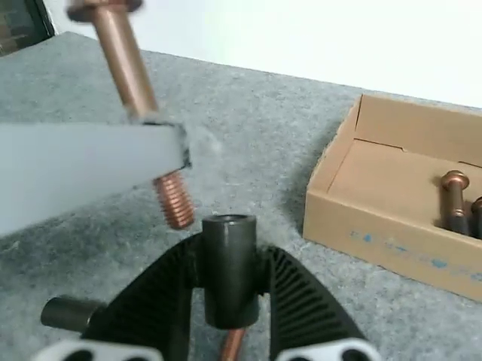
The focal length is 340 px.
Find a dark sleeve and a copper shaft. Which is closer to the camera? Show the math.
Dark sleeve: pixel (228, 238), depth ≈ 10.7 cm
Copper shaft: pixel (231, 347), depth ≈ 20.2 cm
Comparison: 10.7 < 20.2
Closer to the camera: dark sleeve
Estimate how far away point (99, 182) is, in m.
0.071
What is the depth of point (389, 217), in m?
0.213
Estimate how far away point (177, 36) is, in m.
0.541
